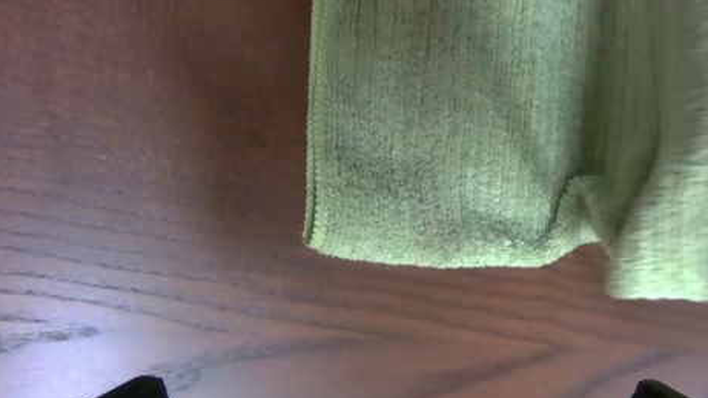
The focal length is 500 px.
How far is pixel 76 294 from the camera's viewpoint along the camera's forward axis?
19.2cm

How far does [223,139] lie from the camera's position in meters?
0.204

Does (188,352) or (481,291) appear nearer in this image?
(188,352)

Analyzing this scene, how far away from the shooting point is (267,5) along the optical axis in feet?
0.675

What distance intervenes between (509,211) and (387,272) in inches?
2.47

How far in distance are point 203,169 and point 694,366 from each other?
30.3 cm

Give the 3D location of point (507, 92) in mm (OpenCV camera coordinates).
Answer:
(71, -49, 229)

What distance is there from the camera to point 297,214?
0.213 meters

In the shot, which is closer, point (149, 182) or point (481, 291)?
point (149, 182)

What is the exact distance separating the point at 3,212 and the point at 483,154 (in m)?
0.188

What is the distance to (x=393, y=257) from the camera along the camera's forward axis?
0.212m

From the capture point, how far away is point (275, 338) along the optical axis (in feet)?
0.699

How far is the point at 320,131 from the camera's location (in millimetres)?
211

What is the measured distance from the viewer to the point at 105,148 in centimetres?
19.2

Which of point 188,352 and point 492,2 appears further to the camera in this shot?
point 492,2

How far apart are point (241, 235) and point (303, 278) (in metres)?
0.032

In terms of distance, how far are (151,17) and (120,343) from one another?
0.407 feet

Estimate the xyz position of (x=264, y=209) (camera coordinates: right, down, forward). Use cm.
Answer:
(-3.6, 0.5, 20.9)

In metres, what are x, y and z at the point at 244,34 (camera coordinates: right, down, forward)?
(-0.042, -0.064, 0.204)

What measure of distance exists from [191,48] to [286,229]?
79mm

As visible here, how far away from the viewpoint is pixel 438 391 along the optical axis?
0.773 feet
